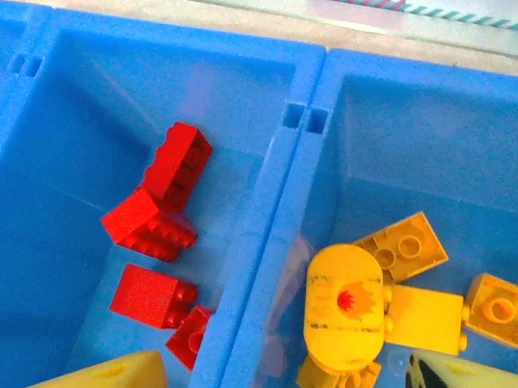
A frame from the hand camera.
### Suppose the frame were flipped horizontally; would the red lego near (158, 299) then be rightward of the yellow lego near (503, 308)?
yes

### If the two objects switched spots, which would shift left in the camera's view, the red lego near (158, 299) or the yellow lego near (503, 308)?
the yellow lego

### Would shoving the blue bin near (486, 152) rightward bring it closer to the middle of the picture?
no

